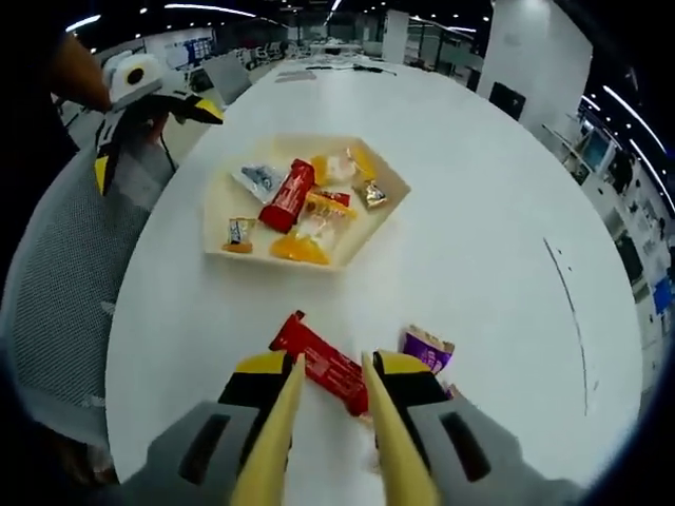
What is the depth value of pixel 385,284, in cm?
18.5
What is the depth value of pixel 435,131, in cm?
37.2
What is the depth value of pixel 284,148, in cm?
27.2
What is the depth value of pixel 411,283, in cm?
18.6
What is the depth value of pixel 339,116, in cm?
37.9
